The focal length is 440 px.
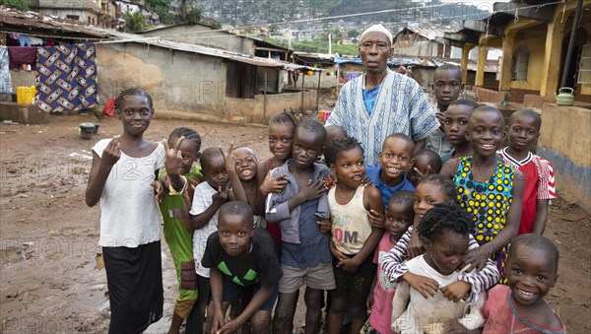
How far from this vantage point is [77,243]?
471 centimetres

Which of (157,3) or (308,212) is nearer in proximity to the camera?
(308,212)

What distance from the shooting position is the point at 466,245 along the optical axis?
6.11 ft

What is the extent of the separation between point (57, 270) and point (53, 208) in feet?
6.82

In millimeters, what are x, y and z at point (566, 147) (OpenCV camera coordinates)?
(3983, -289, 6484)

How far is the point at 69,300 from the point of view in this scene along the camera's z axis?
3.54 meters

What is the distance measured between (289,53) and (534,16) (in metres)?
14.3

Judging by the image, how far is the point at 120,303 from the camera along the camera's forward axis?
101 inches

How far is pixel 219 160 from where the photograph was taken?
2576 mm

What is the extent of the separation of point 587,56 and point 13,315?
12.9m

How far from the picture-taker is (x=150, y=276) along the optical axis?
2682 mm

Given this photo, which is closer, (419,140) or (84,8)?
(419,140)

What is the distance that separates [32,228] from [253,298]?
12.7ft

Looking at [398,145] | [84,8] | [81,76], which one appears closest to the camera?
[398,145]

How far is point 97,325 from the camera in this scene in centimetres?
320

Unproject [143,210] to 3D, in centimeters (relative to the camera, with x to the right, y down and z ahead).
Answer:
(-87, 25, 251)

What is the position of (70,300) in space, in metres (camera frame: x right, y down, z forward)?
(-1.80, 1.07, 3.54)

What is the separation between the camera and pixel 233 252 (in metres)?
2.31

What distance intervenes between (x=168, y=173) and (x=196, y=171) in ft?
1.73

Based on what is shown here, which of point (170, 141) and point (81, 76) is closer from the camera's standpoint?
point (170, 141)

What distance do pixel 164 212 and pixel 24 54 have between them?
40.0 ft

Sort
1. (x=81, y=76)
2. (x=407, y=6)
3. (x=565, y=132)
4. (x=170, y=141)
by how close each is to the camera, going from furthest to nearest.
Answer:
(x=81, y=76), (x=407, y=6), (x=565, y=132), (x=170, y=141)

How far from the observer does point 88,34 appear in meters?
14.4
